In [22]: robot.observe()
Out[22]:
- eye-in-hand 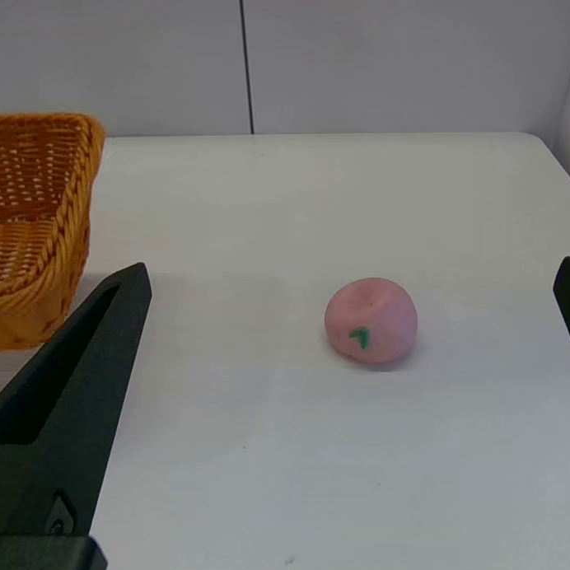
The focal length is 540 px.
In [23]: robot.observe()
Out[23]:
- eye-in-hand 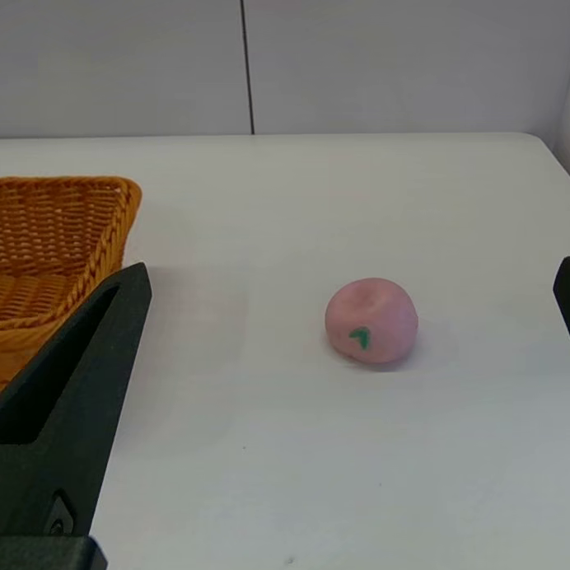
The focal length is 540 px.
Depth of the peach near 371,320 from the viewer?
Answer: 347 mm
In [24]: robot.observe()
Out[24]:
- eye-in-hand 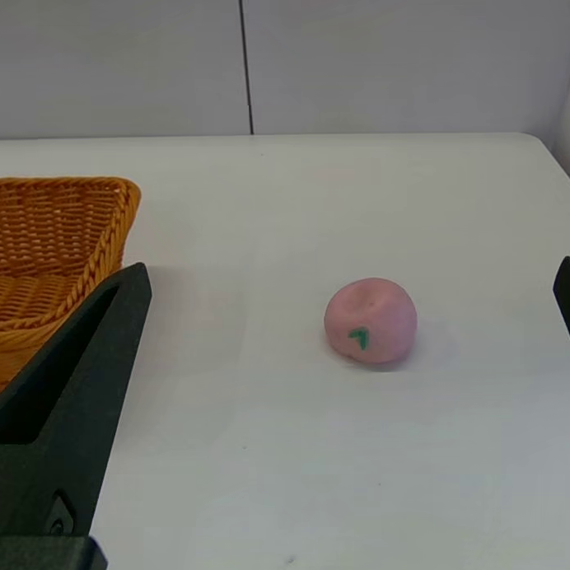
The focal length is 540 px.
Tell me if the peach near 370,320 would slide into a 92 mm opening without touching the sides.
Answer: yes
